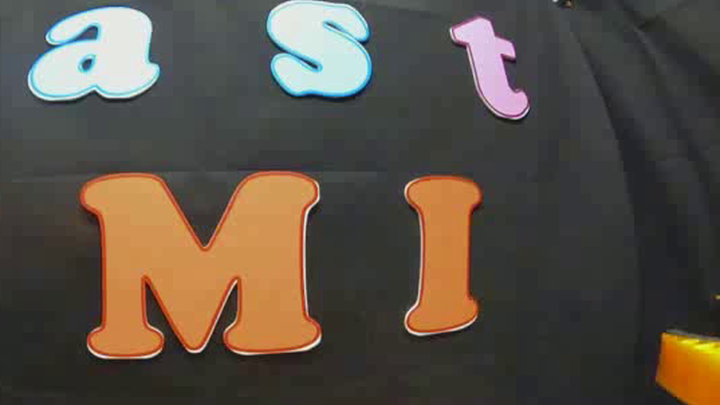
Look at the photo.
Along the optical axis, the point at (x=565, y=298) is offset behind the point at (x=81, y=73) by 31.6 cm.
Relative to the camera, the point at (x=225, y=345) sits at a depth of 63.8 cm.
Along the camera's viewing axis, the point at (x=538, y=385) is 87.9 cm out.
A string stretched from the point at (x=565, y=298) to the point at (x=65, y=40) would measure 123.2 cm.
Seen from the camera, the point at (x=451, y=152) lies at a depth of 84.2 cm.
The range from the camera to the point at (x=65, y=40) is 60.1 cm.
